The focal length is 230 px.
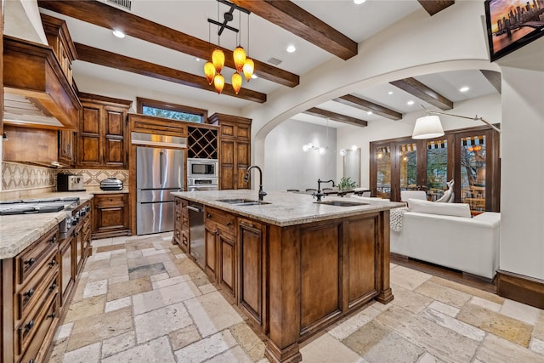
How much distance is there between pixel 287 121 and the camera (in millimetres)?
7457

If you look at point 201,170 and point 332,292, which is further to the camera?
point 201,170

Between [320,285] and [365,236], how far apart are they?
0.62 meters

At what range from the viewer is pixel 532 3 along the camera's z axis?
1719mm

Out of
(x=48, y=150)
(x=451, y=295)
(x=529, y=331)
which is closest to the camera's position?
(x=529, y=331)

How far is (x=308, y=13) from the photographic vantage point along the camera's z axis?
2684mm

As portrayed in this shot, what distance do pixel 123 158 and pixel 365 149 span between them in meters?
7.13

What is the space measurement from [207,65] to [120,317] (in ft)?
9.00

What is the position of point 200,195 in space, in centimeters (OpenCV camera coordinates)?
(-94, 19, 297)

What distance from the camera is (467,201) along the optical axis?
5.80 m

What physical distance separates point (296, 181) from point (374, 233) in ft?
18.6

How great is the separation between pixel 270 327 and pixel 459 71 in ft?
17.4

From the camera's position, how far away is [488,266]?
2.44 meters

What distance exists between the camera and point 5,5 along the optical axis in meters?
1.71

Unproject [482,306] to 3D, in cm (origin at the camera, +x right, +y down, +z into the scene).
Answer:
(188, 112, 203)

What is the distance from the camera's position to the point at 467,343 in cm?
159

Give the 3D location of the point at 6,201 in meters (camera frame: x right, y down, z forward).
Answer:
(-2.44, 0.18, 2.09)

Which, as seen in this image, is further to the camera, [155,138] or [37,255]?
[155,138]

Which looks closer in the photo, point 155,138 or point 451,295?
point 451,295

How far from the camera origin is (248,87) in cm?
498

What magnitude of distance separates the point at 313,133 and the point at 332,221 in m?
6.83

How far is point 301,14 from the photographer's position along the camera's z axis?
260 centimetres

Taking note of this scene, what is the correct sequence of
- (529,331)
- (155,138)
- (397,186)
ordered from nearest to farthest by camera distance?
(529,331), (155,138), (397,186)
